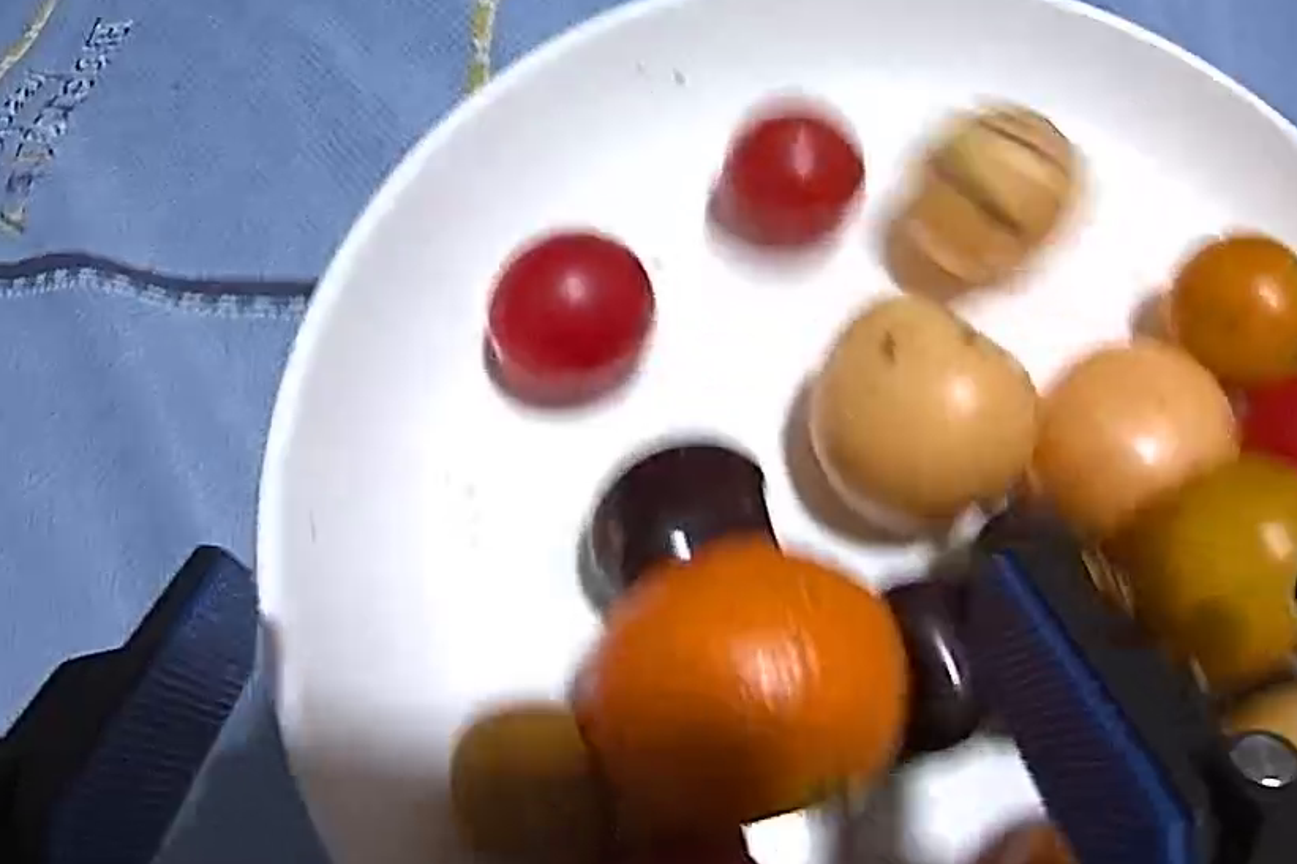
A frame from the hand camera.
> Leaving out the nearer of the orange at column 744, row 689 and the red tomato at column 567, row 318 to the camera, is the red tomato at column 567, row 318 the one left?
yes
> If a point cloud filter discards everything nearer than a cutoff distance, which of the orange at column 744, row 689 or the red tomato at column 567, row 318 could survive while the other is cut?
the red tomato
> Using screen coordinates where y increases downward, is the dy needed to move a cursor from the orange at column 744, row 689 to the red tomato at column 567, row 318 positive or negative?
negative
